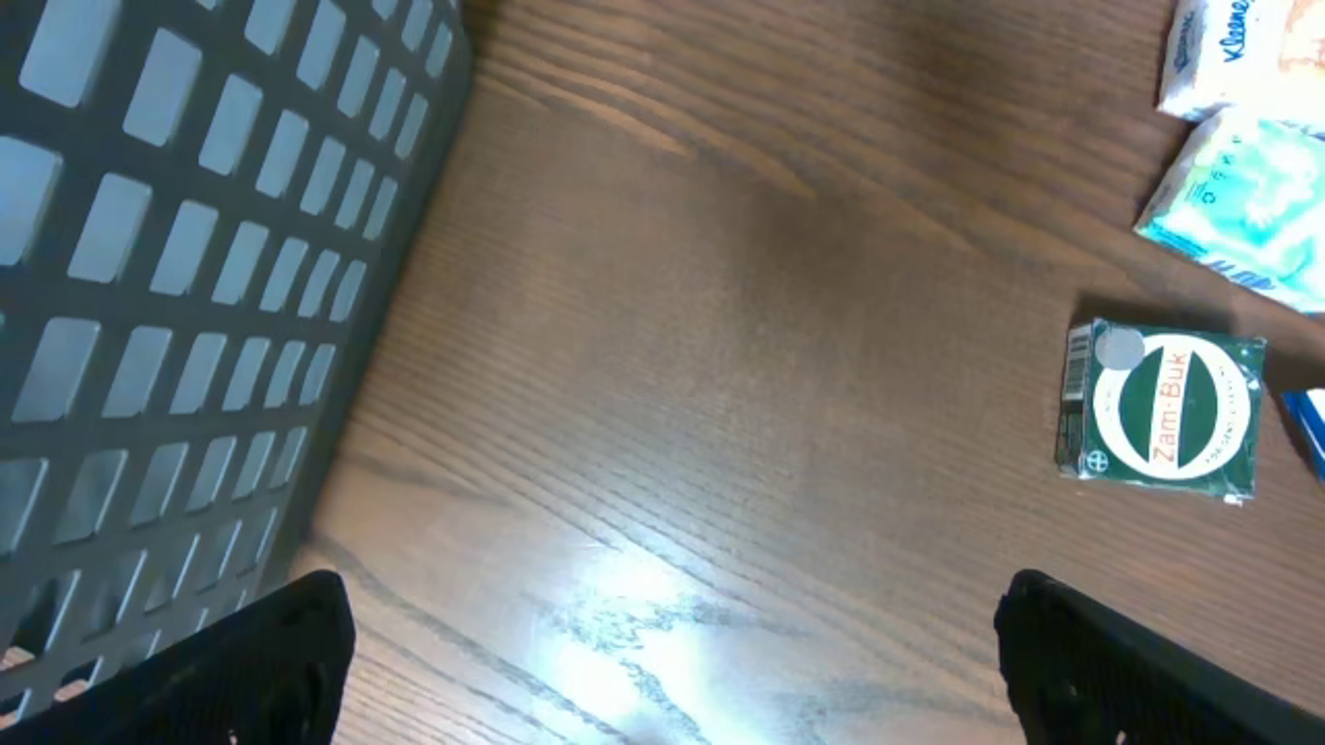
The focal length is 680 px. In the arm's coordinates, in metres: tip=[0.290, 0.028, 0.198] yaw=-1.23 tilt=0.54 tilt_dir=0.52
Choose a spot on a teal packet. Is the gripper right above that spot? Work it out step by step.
Teal packet: pixel (1234, 214)
Spot straight below the gripper: (713, 486)
Error right in the picture ≈ 0.199 m
Error up in the picture ≈ 0.110 m
Picture right, in the arm's axes = (cos(yaw), sin(yaw)) = (cos(-1.23), sin(-1.23)) = (0.334, -0.942)
Picture up, in the arm's axes = (-sin(yaw), cos(yaw)) = (0.942, 0.334)
Move = error right · picture right + error up · picture up = 0.199 · (0.334, -0.942) + 0.110 · (0.942, 0.334) = (0.170, -0.151) m
New position = tip + move = (0.290, 0.028) + (0.170, -0.151) = (0.460, -0.123) m
Length of the move = √(0.170² + (-0.151)²) = 0.227 m
Lined up (within 0.02 m)? 0.227 ≥ 0.02, so no
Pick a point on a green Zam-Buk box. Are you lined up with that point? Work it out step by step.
Green Zam-Buk box: pixel (1162, 383)
Spot straight below the gripper: (713, 486)
Error right in the picture ≈ 0.174 m
Error up in the picture ≈ 0.045 m
Picture right, in the arm's axes = (cos(yaw), sin(yaw)) = (cos(-1.23), sin(-1.23)) = (0.334, -0.942)
Picture up, in the arm's axes = (-sin(yaw), cos(yaw)) = (0.942, 0.334)
Move = error right · picture right + error up · picture up = 0.174 · (0.334, -0.942) + 0.045 · (0.942, 0.334) = (0.101, -0.149) m
New position = tip + move = (0.290, 0.028) + (0.101, -0.149) = (0.391, -0.121) m
Length of the move = √(0.101² + (-0.149)²) = 0.180 m
Lined up (within 0.02 m)? 0.180 ≥ 0.02, so no
